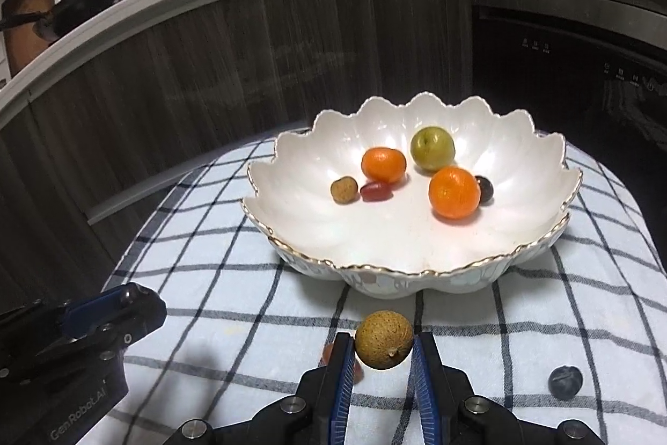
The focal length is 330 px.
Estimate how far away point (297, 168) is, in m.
0.33
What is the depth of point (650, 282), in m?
0.21
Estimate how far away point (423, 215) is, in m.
0.30
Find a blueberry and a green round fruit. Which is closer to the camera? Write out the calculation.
Blueberry: at (564, 381), depth ~ 16.5 cm
Green round fruit: at (433, 151), depth ~ 32.1 cm
Compare the depths: 16.5 < 32.1
Closer to the camera: blueberry
